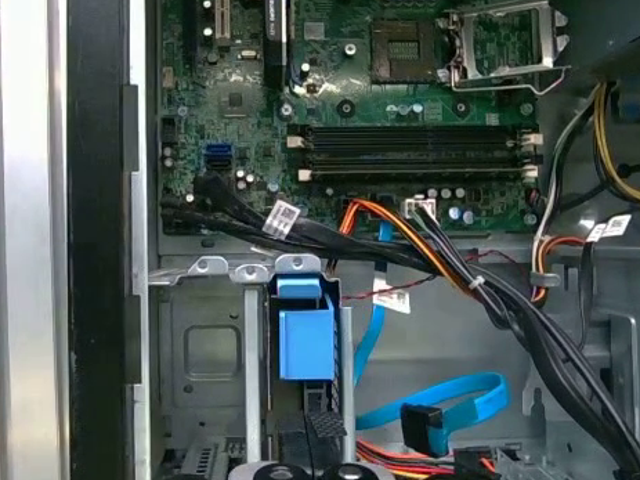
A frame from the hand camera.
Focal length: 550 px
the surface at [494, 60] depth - 0.365 m
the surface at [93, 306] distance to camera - 0.185 m
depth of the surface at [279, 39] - 0.281 m
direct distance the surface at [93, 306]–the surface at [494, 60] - 0.298 m
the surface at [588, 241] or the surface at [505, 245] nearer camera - the surface at [588, 241]
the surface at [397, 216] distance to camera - 0.313 m
